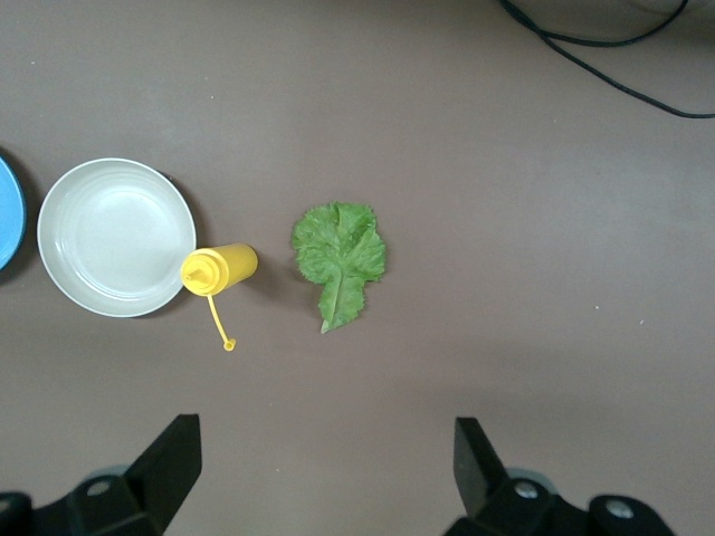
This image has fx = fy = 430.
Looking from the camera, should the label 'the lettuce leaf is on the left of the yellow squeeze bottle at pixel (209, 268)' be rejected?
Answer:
Yes.
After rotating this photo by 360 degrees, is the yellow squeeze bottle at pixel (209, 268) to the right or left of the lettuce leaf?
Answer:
Left.
